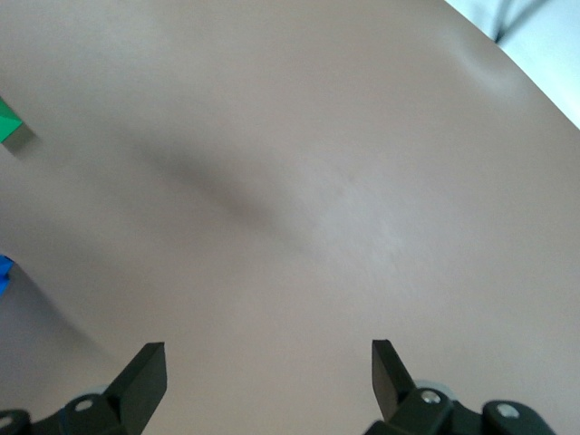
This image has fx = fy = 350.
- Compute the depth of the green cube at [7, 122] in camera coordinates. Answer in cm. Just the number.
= 37.3
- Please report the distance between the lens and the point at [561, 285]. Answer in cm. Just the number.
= 41.9
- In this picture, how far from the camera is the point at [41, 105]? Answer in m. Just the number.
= 0.385
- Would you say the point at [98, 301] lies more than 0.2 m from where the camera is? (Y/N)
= Y
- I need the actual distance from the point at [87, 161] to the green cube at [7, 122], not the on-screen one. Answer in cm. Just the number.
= 8.6
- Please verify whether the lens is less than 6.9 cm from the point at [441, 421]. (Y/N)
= N
